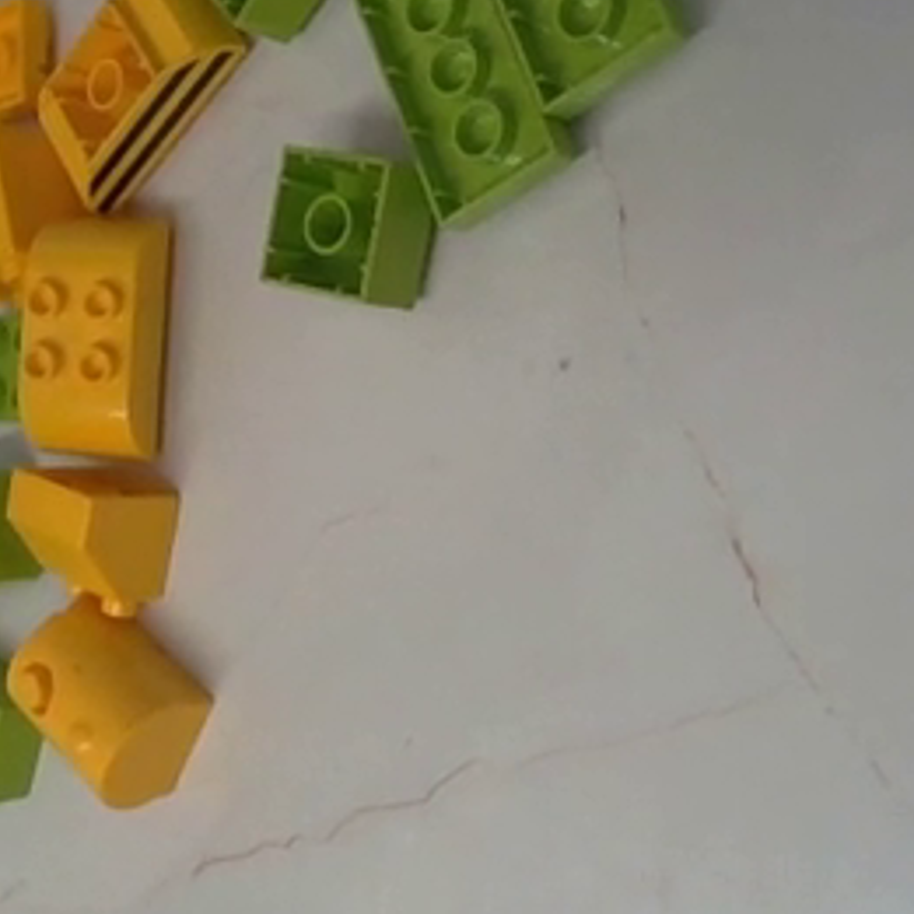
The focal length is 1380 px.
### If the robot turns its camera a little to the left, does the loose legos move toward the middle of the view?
yes

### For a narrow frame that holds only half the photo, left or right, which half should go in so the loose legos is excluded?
right

